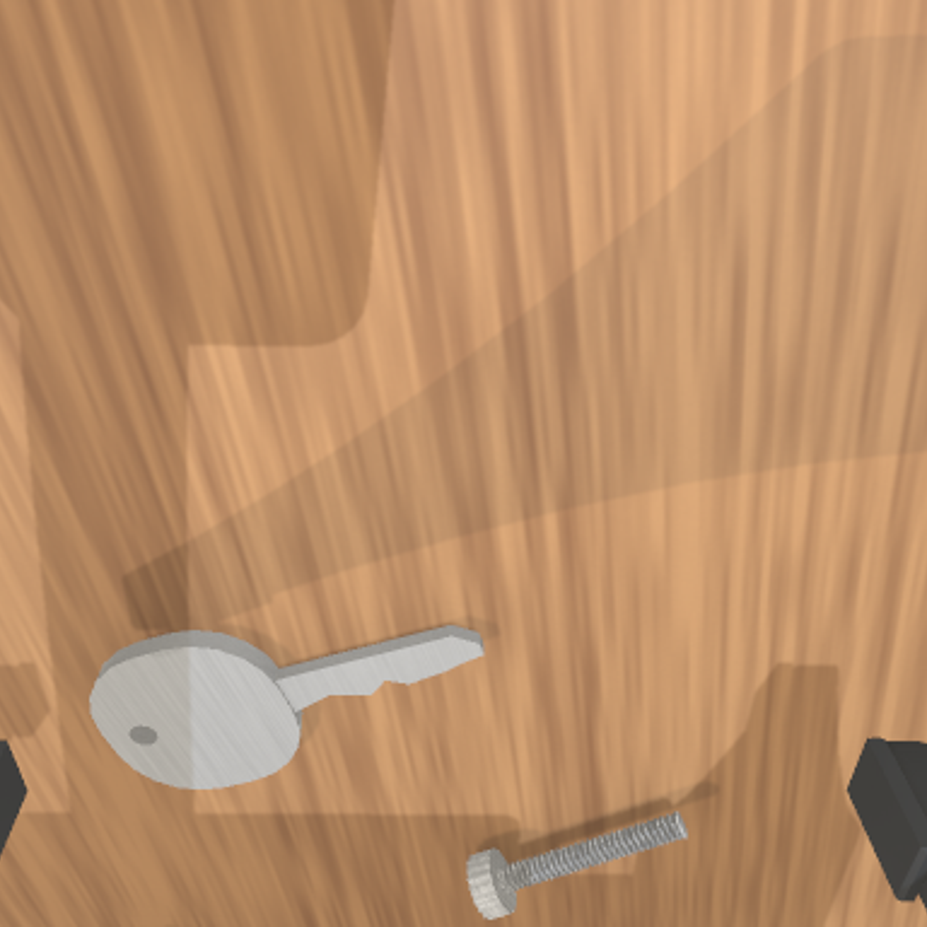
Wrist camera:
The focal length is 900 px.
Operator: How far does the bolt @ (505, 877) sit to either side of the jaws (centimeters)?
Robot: 1.2 right
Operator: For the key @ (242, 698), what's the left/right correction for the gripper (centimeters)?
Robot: 2.6 left
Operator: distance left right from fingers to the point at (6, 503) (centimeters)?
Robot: 5.2 left
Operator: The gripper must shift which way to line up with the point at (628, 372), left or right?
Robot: right
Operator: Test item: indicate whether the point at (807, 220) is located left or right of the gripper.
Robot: right
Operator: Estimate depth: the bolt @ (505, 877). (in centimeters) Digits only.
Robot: 14.0
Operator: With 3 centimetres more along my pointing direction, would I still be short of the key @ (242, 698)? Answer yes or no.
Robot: No.
